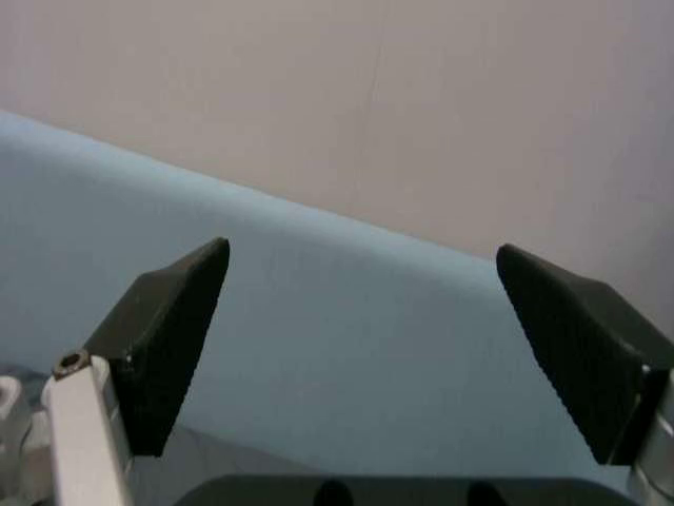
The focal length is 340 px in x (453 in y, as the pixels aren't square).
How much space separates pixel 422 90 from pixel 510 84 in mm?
180

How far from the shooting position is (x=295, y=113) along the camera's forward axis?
72.2 centimetres

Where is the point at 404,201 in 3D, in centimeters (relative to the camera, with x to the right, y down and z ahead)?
(15.9, -8.9, 75.5)

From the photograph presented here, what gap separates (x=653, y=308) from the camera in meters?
0.773

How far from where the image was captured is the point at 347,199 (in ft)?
2.478

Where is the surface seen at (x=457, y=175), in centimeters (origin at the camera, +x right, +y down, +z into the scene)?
(27.1, -13.1, 74.0)

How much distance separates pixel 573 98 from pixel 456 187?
0.268 metres

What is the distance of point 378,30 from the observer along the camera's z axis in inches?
26.77

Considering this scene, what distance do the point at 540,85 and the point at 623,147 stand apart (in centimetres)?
20.9

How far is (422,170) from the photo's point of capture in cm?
74.2

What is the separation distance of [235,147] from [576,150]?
731 millimetres

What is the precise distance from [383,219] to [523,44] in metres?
0.384

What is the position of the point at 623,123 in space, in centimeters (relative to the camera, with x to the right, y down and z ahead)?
(61.0, -20.7, 70.9)

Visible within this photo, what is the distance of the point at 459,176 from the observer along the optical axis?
741 millimetres

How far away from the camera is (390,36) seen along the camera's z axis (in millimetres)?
683

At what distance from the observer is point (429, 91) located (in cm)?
70.8

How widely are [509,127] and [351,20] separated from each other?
369mm

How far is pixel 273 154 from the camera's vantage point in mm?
737
